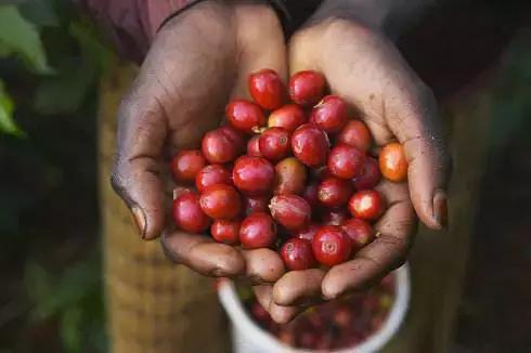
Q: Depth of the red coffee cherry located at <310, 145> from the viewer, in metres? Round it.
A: The red coffee cherry located at <310, 145> sits about 0.59 metres away.
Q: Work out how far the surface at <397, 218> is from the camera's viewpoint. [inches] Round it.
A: It's 22 inches away.
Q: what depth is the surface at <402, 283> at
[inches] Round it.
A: The camera is 28 inches from the surface at <402, 283>.
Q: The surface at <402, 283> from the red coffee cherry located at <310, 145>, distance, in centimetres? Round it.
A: My estimate is 15 centimetres.
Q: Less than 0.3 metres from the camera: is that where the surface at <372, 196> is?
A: no
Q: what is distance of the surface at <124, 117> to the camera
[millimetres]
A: Roughly 569 millimetres.
